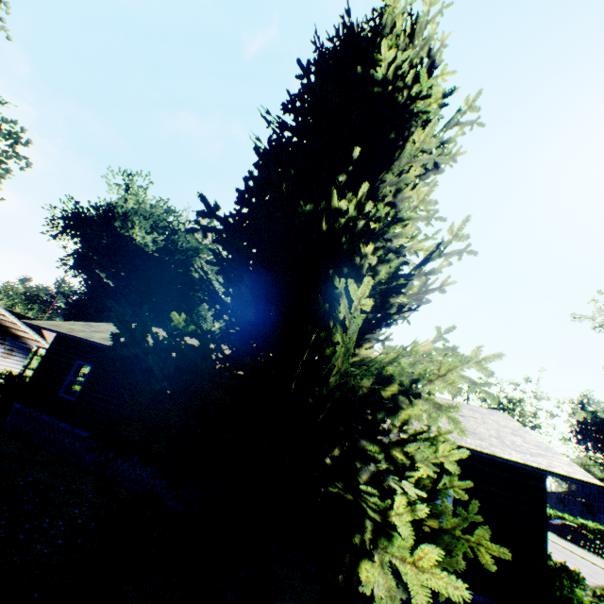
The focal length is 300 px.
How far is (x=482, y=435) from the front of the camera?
9.50 metres

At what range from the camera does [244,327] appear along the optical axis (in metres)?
7.51

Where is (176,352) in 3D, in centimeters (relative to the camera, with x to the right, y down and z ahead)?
(-211, 85, 510)

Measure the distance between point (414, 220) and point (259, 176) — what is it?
5.20 m

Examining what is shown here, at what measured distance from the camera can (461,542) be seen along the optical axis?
194 inches

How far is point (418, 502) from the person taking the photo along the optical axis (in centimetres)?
578

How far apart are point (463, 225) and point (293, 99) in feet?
23.1

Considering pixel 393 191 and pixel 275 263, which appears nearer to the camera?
pixel 275 263

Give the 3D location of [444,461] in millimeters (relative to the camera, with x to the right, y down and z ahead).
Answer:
(2767, 3116, 5883)

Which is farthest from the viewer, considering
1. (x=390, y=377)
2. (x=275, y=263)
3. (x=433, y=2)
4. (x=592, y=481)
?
(x=433, y=2)

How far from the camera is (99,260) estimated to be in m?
25.6

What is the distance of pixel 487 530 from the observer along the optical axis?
16.5ft

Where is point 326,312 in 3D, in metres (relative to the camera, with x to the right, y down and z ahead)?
(0.41, 0.19, 5.20)

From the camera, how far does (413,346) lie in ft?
15.8

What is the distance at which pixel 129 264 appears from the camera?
28516 millimetres

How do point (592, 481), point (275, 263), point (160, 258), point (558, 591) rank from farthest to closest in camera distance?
point (160, 258) → point (558, 591) → point (592, 481) → point (275, 263)

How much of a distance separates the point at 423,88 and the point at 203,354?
30.6ft

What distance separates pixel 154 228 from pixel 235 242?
28064 millimetres

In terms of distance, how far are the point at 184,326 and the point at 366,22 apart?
13.7m

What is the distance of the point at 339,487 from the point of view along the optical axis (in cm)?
466

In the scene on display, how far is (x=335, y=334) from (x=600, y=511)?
8455 centimetres

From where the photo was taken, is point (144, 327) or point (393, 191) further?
point (393, 191)

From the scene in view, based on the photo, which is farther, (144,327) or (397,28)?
(397,28)
